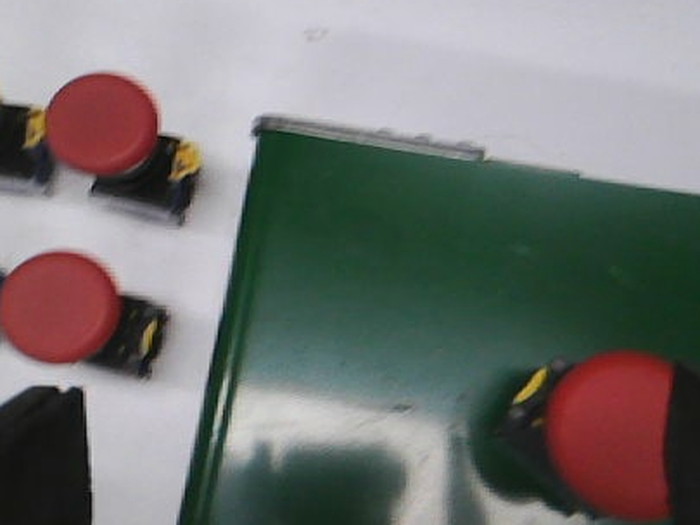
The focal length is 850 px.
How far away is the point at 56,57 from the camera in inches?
14.63

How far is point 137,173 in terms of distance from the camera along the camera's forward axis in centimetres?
30.5

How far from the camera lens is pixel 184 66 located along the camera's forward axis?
0.37 meters

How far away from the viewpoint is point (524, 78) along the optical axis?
1.204ft

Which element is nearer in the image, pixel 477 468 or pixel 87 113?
pixel 477 468

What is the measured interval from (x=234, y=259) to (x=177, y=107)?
11.0 cm

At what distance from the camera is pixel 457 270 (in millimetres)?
278

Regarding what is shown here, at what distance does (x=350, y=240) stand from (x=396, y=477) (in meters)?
0.08

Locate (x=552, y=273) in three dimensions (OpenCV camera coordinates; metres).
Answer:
(0.066, 0.004, 0.277)

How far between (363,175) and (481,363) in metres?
0.07

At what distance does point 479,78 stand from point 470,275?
0.12m

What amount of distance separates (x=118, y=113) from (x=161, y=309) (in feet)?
0.25

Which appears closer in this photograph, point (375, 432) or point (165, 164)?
point (375, 432)

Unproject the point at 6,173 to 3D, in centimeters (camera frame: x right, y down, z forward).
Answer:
(-13.2, -3.4, 33.1)

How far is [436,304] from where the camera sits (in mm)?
275

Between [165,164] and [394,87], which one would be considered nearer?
[165,164]

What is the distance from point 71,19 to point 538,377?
0.26m

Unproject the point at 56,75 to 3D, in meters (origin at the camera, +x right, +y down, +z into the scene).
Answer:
(-0.127, -0.081, 0.369)

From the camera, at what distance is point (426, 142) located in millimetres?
287

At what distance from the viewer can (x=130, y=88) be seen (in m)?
0.29

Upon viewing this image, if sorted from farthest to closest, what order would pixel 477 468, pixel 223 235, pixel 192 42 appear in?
pixel 192 42
pixel 223 235
pixel 477 468

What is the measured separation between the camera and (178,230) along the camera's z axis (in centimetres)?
35.1

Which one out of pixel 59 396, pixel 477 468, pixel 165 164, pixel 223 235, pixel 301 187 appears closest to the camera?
pixel 59 396
